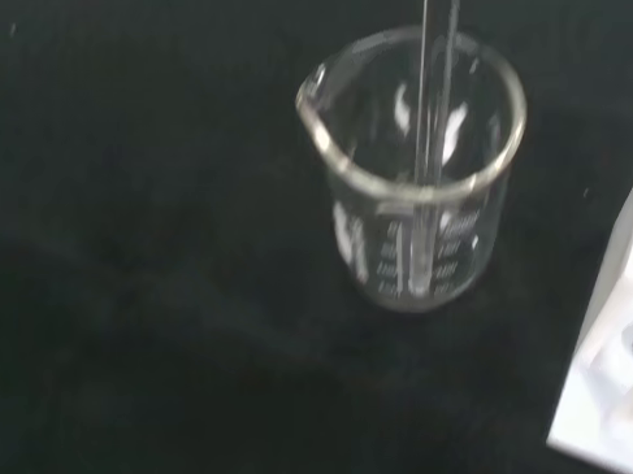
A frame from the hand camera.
Could you estimate how far the surface at <558, 88> is from the camera?
A: 16 cm
B: 24 cm
C: 37 cm
D: 57 cm
C
Please tell me the depth of the surface at <528, 260> as seen from the camera.
A: 20 cm
B: 33 cm
C: 12 cm
D: 7 cm
B
Looking at this photo, what's the depth of the surface at <219, 435>?
A: 15 cm
B: 31 cm
C: 8 cm
B
Let me know whether the surface at <274, 74> is farther from the camera than 20 cm.
A: No
B: Yes
B
i need the depth for the surface at <256, 94>
A: 38 cm
B: 22 cm
A
Distance between the surface at <130, 395> and the surface at <614, 234> please
A: 20 cm
B: 4 cm
C: 43 cm
D: 9 cm
A
